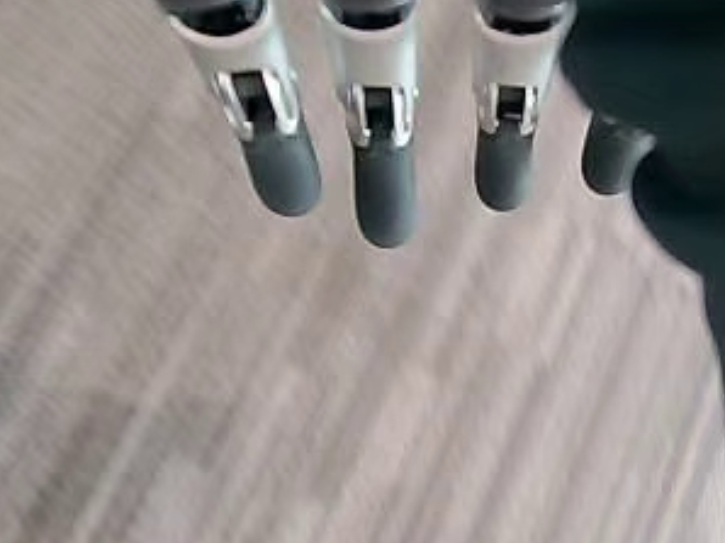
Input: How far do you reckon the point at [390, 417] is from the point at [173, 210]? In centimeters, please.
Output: 25.5
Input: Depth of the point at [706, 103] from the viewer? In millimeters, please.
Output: 53
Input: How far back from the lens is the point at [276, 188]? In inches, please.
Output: 6.8
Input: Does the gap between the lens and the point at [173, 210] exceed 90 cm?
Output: no
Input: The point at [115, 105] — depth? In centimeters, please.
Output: 60.6
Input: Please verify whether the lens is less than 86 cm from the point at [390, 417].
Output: yes
